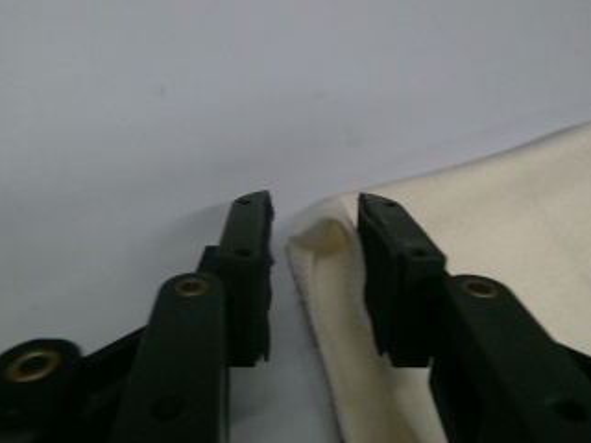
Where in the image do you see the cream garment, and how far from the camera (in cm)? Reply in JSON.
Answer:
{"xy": [562, 242], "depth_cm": 13.7}

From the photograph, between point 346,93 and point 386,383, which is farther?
point 346,93

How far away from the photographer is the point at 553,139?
15.8cm

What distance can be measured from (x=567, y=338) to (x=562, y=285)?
0.064 feet

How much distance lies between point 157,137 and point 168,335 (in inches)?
3.04

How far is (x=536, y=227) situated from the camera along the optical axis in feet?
0.451

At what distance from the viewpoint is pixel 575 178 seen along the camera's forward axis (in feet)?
0.498

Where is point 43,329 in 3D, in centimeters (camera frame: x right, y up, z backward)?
(-5.9, -2.5, -9.2)

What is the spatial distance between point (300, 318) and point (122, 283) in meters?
0.046

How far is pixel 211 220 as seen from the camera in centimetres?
11.3

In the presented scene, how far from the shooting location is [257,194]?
100 millimetres

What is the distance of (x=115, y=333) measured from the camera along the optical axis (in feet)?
0.313

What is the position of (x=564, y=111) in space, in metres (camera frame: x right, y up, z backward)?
(0.111, 0.045, -0.167)

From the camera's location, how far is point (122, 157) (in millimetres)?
115

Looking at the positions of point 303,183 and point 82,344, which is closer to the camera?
point 82,344

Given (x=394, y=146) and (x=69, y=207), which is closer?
(x=69, y=207)

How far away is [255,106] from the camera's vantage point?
133 millimetres

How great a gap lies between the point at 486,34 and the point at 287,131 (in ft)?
0.367
